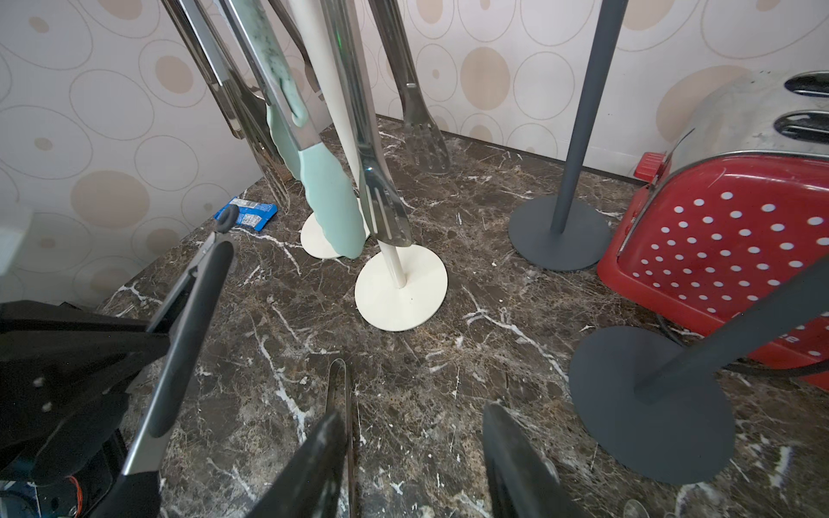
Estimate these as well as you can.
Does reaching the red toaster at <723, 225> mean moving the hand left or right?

Right.

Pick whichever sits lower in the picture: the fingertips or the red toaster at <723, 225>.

The fingertips.

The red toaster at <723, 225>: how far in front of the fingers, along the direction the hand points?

About 16.4 cm.

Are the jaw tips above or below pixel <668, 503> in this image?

Above.

